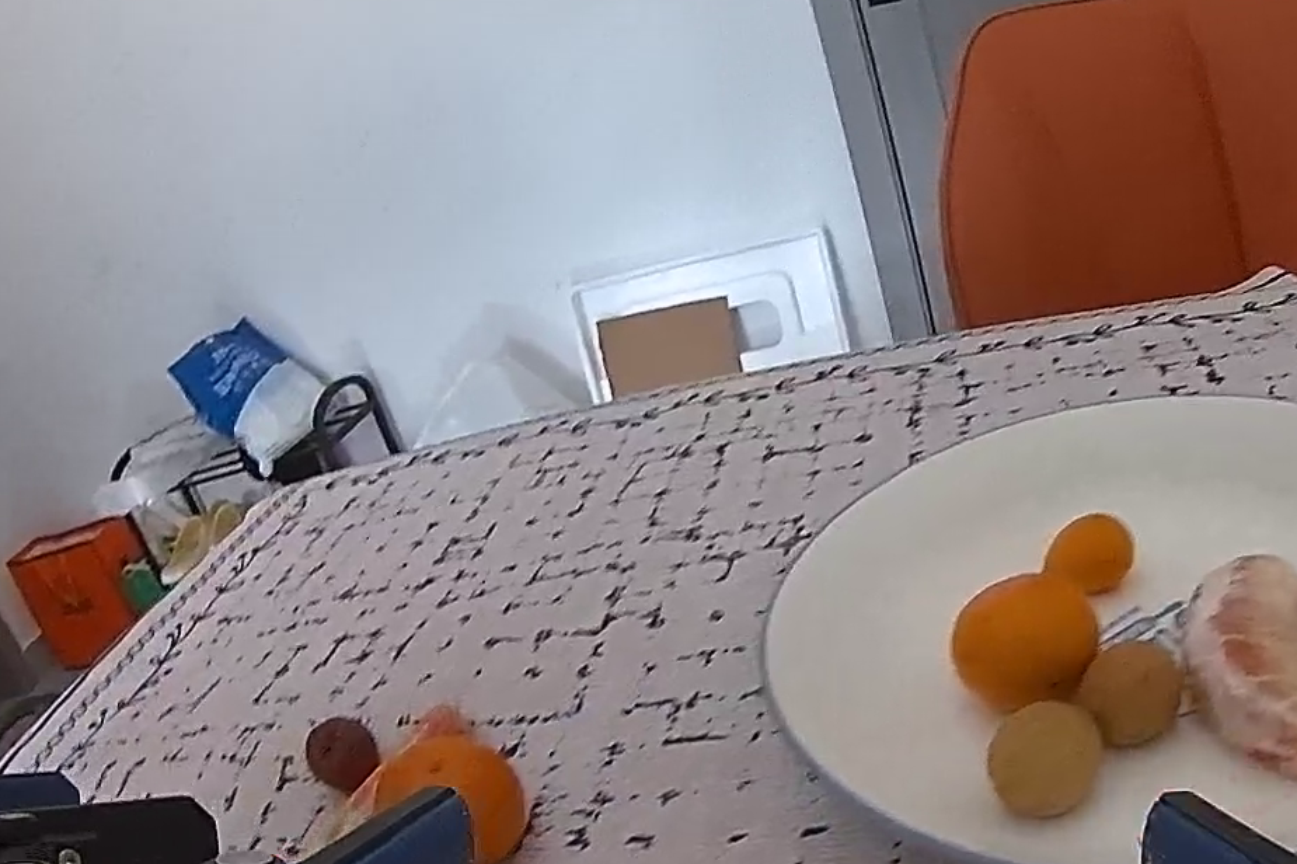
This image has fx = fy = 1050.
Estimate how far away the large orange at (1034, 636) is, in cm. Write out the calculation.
True size ≈ 3.9 cm
Endpoints: (952, 661), (1096, 619)
Size in pixels = √((1096 − 952)² + (661 − 619)²) = 150 px
Depth = focal length × true size ÷ size in pixels = 1050 × 3.9 ÷ 150 = 27.3 cm
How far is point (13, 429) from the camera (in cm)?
209.0
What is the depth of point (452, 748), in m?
0.28
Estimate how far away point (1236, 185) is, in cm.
74.2
